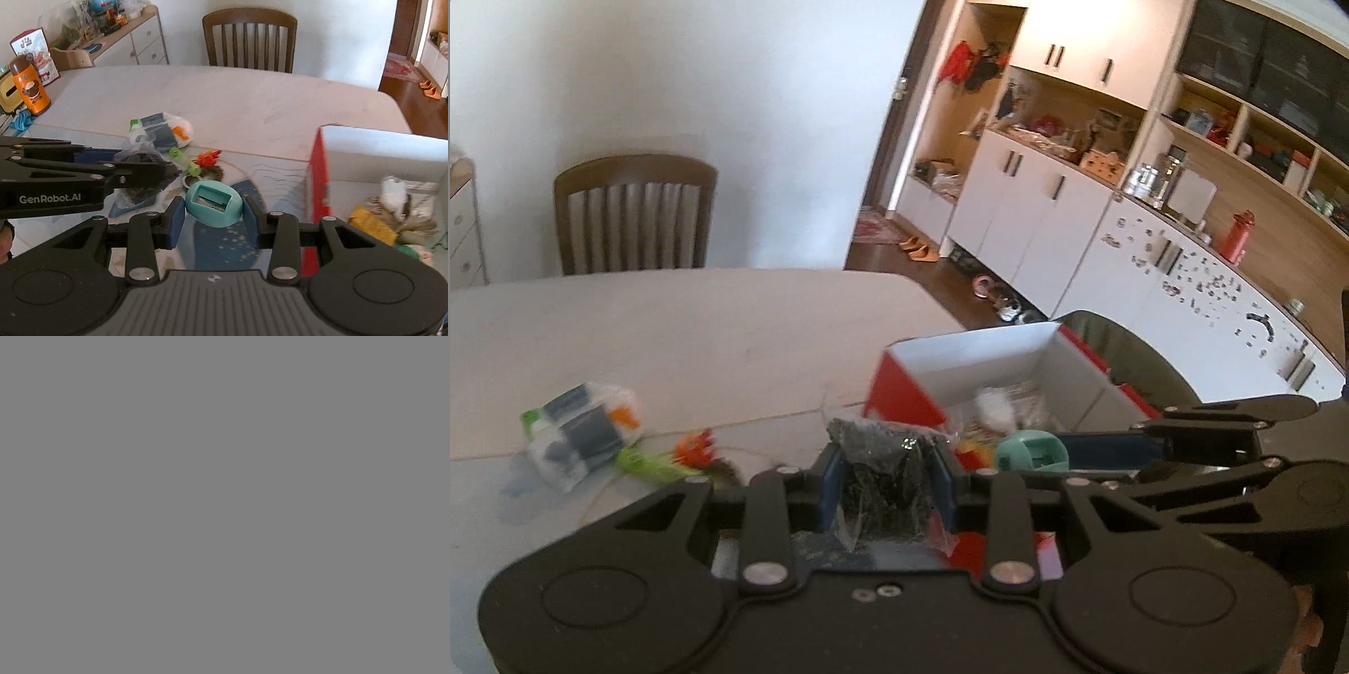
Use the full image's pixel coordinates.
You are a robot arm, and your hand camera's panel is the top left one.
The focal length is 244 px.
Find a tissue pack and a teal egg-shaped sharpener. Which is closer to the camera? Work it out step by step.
Tissue pack: at (161, 130), depth ~ 42.8 cm
Teal egg-shaped sharpener: at (214, 208), depth ~ 13.6 cm
Depths: 13.6 < 42.8
Closer: teal egg-shaped sharpener
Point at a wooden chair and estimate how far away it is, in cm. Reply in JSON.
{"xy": [248, 41], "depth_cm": 114.4}
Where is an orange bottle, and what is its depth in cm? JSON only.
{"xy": [30, 87], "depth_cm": 55.5}
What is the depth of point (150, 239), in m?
0.075
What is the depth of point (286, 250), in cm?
6.8
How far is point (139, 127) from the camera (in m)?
0.428
